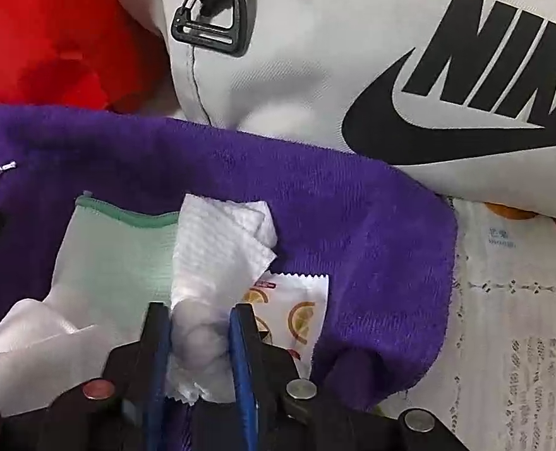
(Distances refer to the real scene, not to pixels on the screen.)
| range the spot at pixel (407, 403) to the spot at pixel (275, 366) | 76 mm. |
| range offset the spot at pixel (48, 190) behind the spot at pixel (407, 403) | 47 mm. |
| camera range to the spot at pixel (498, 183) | 152 mm. |
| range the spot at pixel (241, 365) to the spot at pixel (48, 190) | 156 mm. |
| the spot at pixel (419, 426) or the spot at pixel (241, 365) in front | The spot at pixel (419, 426). |
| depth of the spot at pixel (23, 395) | 81 mm. |
